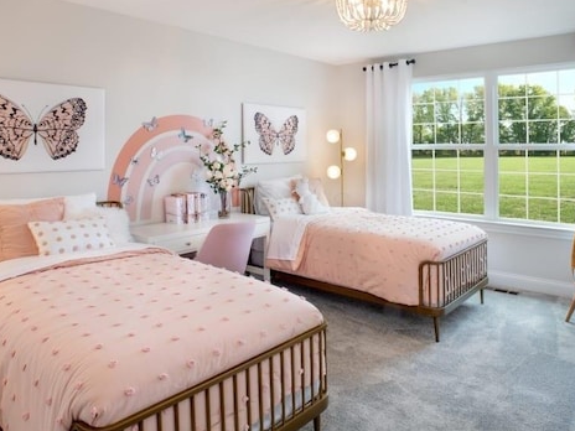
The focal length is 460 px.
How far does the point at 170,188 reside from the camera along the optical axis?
393 cm

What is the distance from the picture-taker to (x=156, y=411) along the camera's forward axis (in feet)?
4.79

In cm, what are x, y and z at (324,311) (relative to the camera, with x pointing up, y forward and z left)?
(-82, 400, -31)

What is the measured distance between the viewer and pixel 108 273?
2.46m

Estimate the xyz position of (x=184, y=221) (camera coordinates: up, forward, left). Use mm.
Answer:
(-45, 3811, 861)

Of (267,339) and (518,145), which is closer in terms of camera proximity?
(267,339)

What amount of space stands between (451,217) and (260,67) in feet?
8.52

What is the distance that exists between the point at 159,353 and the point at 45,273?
1.21 metres

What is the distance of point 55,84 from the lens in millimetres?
3077

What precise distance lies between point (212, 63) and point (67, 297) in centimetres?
278

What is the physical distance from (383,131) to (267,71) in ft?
4.89

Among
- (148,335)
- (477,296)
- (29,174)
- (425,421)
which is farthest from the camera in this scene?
(477,296)

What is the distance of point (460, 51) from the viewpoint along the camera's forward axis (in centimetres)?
478

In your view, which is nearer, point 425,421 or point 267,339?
point 267,339

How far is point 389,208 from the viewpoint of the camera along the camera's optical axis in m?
5.27

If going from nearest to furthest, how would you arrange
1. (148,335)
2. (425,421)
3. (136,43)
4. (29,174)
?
(148,335) → (425,421) → (29,174) → (136,43)

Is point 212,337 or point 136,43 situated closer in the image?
point 212,337

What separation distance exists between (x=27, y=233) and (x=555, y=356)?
341 cm

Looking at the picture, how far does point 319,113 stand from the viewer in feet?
18.0

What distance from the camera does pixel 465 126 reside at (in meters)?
4.98

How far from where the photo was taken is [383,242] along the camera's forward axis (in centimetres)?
363

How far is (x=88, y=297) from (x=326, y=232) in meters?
2.32

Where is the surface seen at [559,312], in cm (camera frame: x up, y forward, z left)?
(-80, 393, -223)
